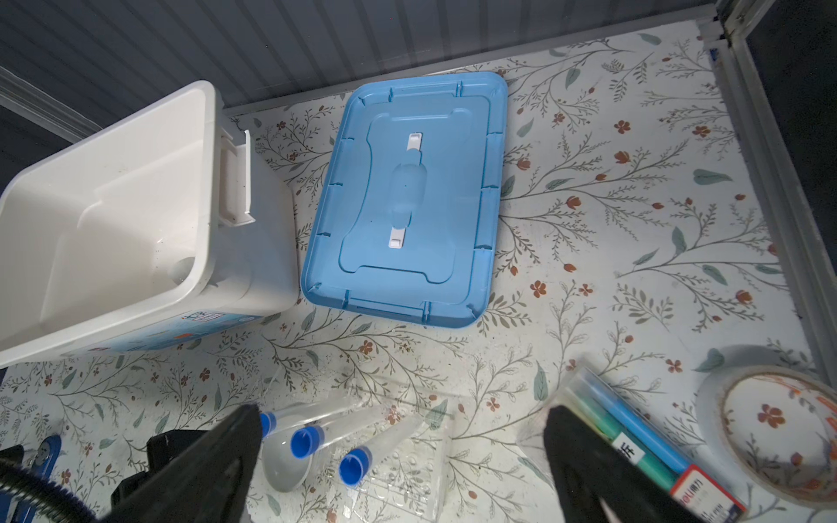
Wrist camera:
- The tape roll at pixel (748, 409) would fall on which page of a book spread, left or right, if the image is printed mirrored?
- Left
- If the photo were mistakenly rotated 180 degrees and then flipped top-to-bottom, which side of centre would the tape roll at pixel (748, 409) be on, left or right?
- Left
